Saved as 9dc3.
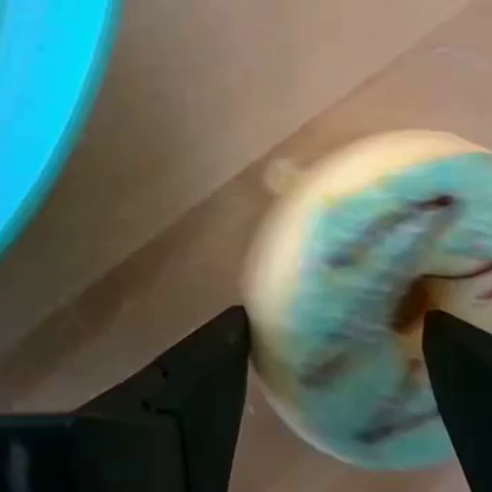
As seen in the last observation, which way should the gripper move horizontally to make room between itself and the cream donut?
left
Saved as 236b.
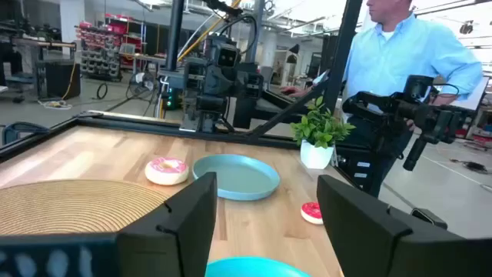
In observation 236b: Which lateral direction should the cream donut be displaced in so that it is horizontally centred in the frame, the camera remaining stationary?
right
